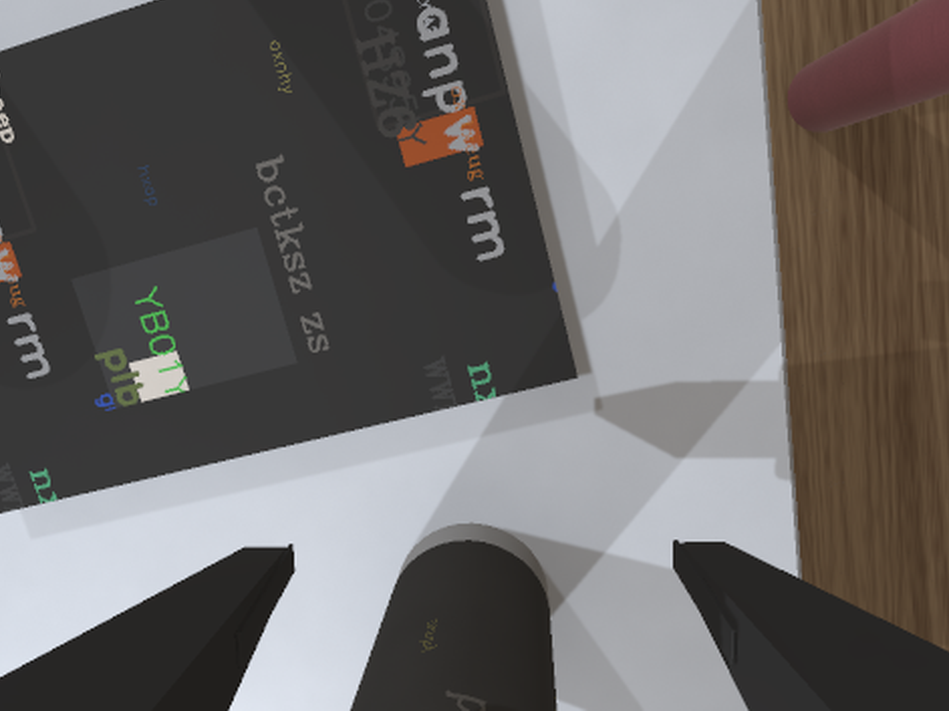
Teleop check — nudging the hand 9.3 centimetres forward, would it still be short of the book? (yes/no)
Yes
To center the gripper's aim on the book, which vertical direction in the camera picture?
Up
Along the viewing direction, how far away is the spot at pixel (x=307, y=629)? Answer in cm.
27.9 centimetres
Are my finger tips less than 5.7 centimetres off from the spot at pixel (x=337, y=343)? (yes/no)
No
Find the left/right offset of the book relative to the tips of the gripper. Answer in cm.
Left 9.2 centimetres
